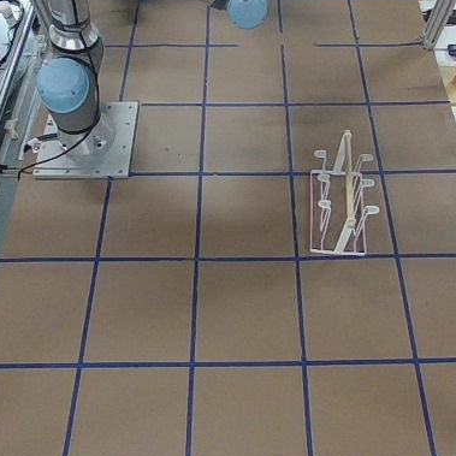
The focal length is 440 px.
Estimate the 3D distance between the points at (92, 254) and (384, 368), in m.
0.710
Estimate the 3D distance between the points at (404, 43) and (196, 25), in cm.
67.3
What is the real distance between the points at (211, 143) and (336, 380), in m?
0.671
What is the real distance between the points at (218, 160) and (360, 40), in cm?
64.0
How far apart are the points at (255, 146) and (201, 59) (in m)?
0.374
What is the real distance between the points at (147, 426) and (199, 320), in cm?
22.9
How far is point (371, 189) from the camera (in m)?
1.151
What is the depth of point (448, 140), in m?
1.225
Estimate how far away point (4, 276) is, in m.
1.041
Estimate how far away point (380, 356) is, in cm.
94.7
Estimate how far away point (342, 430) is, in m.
0.883
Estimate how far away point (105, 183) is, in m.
1.166
